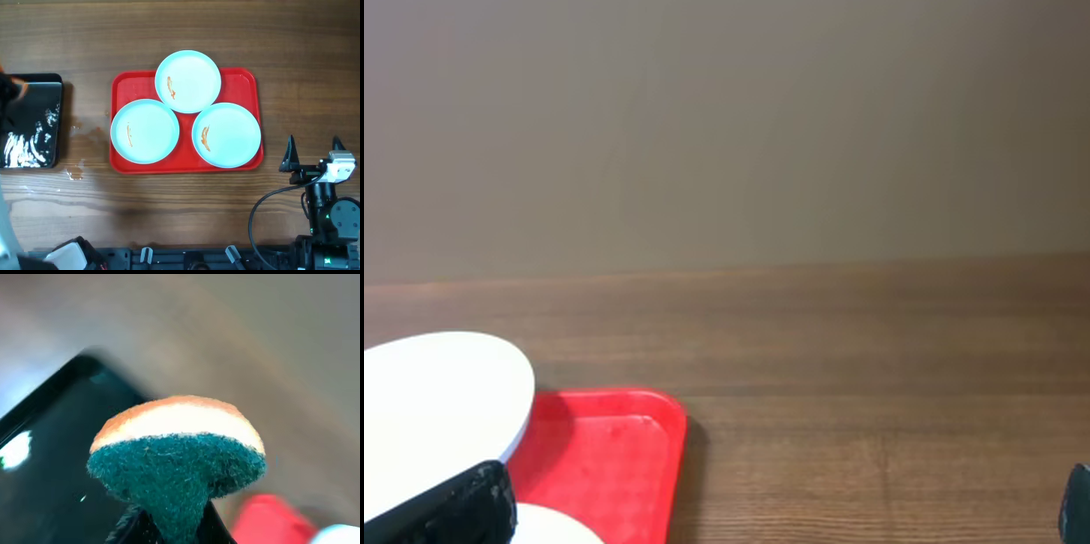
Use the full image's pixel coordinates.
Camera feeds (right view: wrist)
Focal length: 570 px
Would the gripper have to move left or right to meet the tray at (x=609, y=442)?
Answer:
Left
Approach-axis distance from fingertips to the tray at (x=609, y=442), please.
Answer:
0.224m
